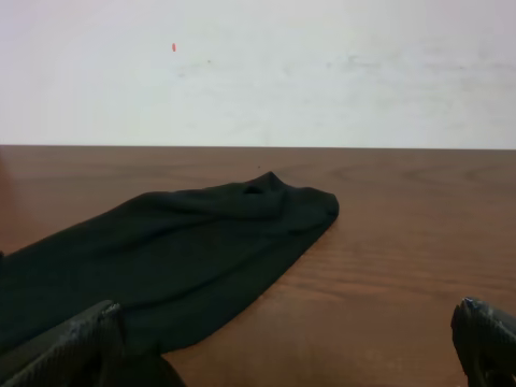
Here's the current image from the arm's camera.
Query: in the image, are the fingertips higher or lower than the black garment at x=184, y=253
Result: Lower.
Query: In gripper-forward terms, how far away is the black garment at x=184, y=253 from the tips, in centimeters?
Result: Roughly 22.2 centimetres.
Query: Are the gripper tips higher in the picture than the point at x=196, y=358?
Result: Yes.
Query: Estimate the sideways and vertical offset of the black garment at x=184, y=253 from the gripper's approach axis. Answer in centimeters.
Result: Left: 10.8 centimetres, then down: 13.9 centimetres.
